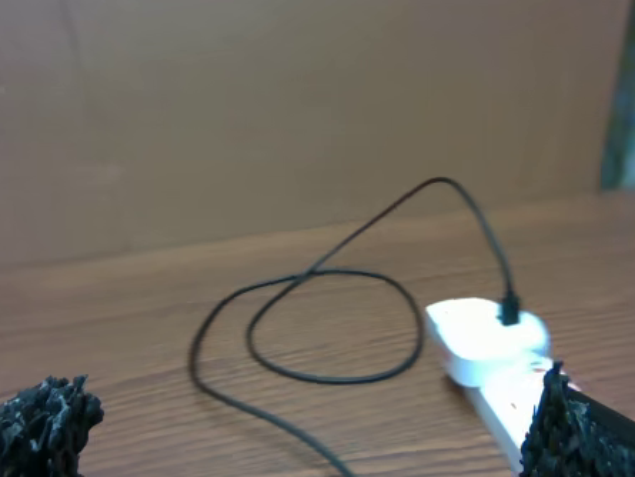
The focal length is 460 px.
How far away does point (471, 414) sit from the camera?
325 mm

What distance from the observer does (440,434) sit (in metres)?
0.31

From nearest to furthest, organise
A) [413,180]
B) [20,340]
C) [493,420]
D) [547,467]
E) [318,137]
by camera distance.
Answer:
[547,467] < [493,420] < [20,340] < [318,137] < [413,180]

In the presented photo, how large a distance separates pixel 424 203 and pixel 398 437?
39.5 centimetres

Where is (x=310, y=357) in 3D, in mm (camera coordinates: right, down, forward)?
(-6, 101, 394)

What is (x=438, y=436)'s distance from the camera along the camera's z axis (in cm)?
31.1

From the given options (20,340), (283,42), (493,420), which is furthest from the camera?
(283,42)

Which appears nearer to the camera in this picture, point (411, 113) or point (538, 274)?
point (538, 274)

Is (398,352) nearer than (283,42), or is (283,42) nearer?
(398,352)

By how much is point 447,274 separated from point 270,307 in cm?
19.1

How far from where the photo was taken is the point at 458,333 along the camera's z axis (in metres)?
0.32

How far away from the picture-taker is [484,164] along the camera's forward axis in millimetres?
642

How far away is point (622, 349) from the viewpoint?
1.223 feet

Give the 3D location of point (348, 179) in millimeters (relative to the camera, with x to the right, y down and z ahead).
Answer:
(42, -80, 626)

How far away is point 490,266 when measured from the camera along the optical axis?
1.656ft

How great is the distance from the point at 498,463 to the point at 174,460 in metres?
0.21

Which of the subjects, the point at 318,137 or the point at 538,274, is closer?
the point at 538,274

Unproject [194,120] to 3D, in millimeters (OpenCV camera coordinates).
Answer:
(-153, -147, 573)

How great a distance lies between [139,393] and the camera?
0.37 meters

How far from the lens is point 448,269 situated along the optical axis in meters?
0.51

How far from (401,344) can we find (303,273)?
15.8 cm

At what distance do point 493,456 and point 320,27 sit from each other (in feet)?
1.56

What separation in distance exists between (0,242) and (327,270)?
1.433 ft
